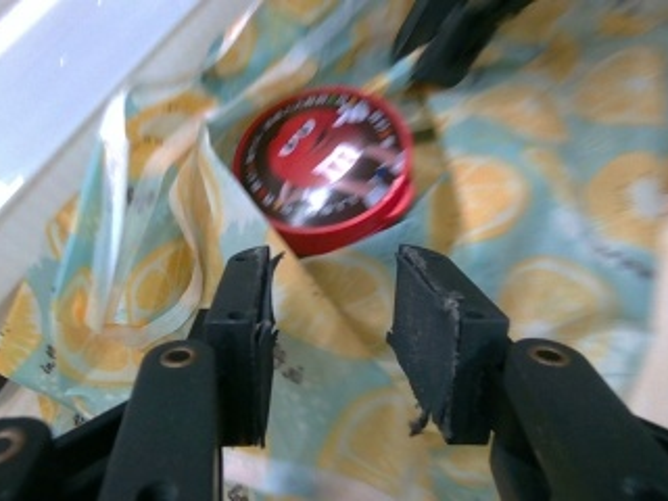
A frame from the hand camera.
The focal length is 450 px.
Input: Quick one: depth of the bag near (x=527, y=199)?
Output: 18 cm
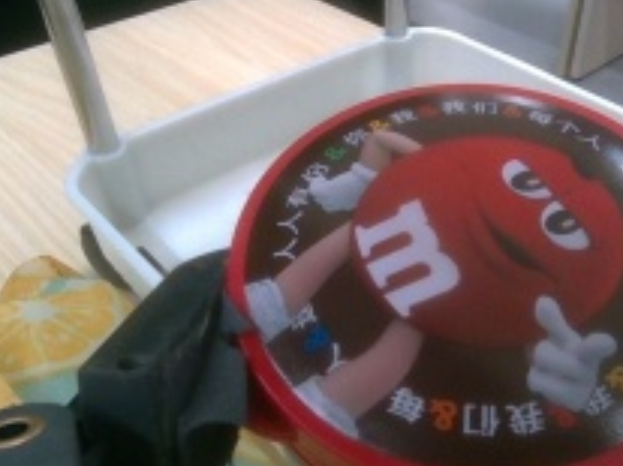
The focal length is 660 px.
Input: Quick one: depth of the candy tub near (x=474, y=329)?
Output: 8 cm
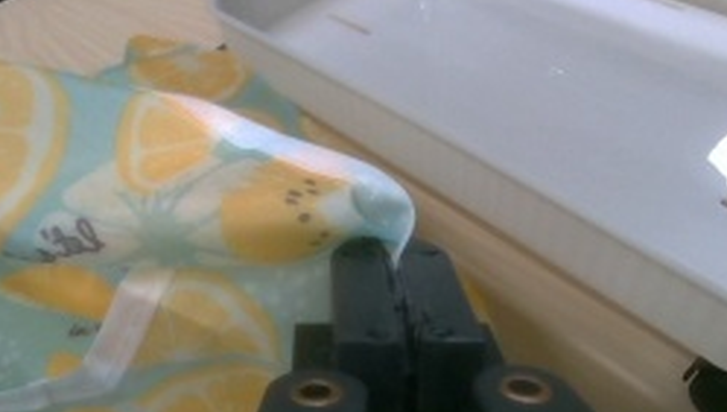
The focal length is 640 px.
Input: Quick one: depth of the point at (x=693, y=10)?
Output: 35 cm
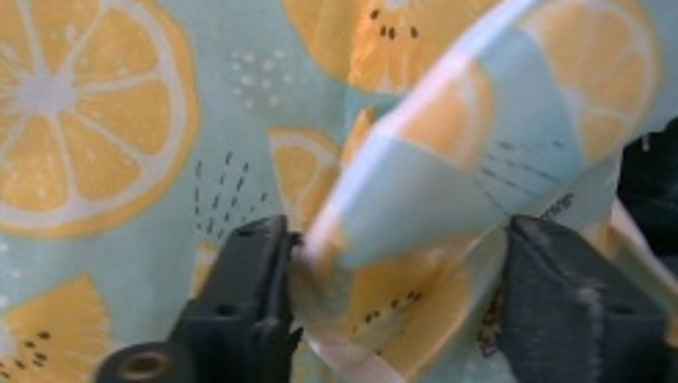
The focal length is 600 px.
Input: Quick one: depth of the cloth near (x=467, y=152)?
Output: 9 cm
